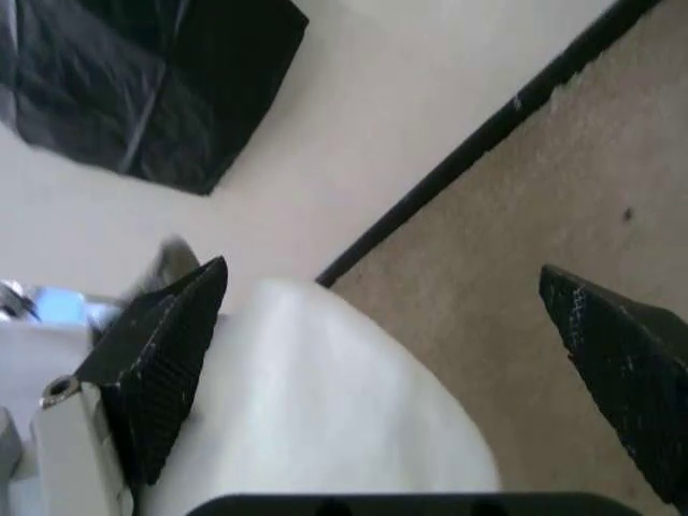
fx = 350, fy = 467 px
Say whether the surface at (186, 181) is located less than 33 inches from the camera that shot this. yes
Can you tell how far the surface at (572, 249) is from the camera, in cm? 51.8 centimeters
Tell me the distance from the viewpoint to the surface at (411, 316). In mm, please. 726 millimeters
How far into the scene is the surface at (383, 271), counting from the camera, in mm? 804 millimeters
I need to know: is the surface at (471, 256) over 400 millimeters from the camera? yes
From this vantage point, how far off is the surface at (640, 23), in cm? 48.8 centimeters
